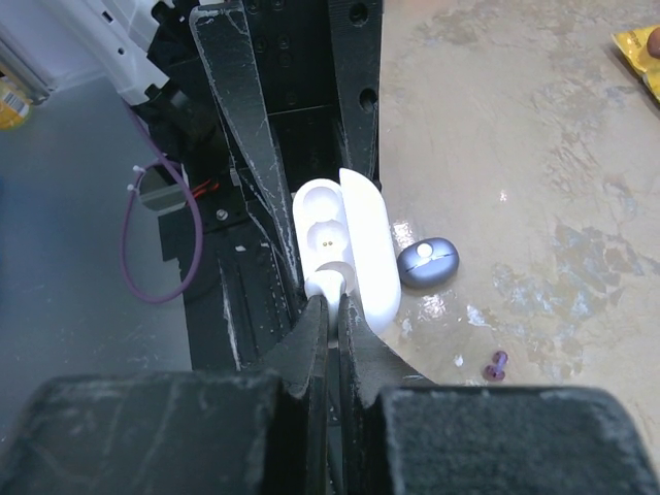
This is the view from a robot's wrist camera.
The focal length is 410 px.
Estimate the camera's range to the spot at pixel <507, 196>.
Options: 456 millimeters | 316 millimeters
456 millimeters
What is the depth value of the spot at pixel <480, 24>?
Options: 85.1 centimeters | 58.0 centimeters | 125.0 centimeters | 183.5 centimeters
58.0 centimeters
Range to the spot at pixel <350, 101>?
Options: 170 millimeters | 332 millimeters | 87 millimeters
170 millimeters
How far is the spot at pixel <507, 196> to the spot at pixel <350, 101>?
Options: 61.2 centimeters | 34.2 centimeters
34.2 centimeters
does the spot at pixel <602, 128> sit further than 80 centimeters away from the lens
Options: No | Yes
No
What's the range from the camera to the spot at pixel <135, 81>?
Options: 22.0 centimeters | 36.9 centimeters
36.9 centimeters
